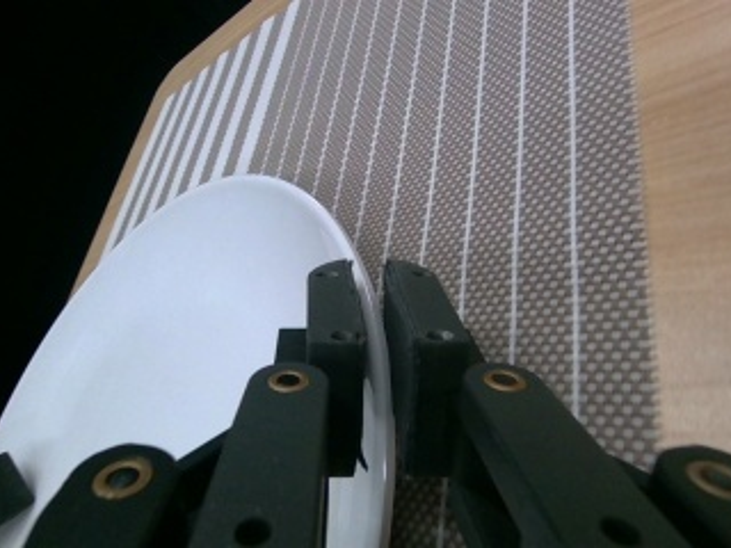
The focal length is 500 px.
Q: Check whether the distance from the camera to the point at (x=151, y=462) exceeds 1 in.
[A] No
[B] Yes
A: [B]
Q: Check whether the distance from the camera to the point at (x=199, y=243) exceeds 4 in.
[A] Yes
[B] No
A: [A]
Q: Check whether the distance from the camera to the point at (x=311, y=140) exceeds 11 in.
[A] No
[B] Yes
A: [A]
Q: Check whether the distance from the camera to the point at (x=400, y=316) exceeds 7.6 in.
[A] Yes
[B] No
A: [B]
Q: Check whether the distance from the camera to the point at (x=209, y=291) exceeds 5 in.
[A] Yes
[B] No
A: [A]
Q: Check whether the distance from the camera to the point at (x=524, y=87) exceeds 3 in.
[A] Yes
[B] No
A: [A]
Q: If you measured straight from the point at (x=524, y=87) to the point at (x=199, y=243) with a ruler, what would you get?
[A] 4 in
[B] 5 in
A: [B]
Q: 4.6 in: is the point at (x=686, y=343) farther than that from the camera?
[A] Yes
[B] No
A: [B]
